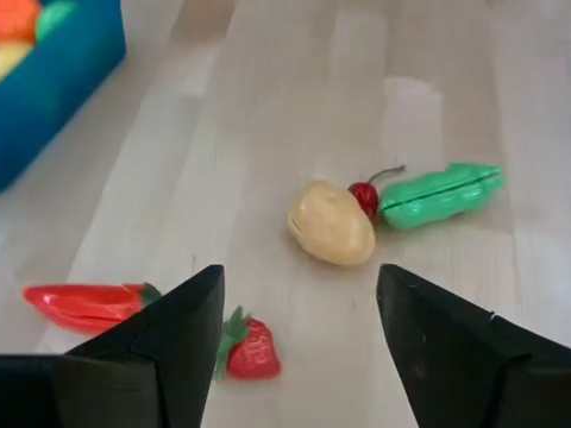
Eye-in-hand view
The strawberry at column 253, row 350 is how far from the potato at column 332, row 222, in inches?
3.2 inches
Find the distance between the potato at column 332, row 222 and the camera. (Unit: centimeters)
22.4 centimeters
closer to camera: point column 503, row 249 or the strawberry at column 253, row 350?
The strawberry at column 253, row 350
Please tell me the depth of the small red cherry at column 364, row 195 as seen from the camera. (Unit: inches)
9.9 inches
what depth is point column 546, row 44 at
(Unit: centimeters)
37.0 centimeters
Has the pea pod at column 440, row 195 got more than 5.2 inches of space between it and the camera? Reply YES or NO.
YES
